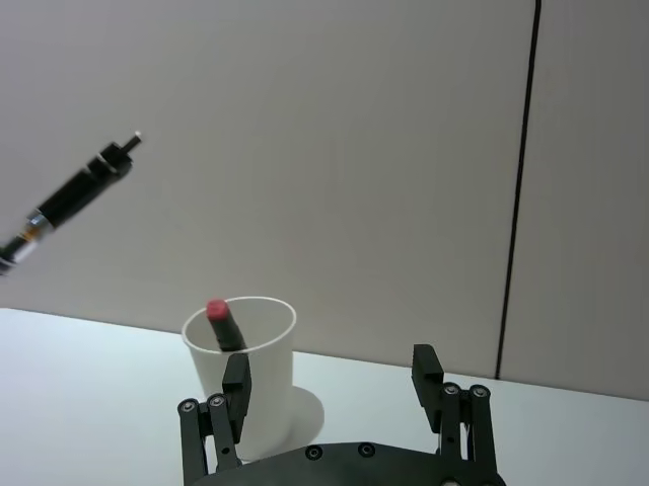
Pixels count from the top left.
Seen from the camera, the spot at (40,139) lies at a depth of 47.6 centimetres.
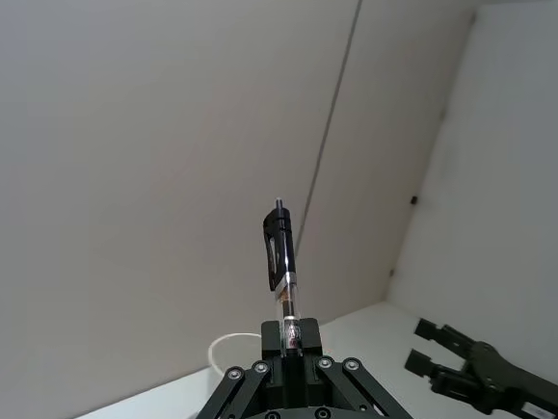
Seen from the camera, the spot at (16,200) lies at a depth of 28.6 centimetres.
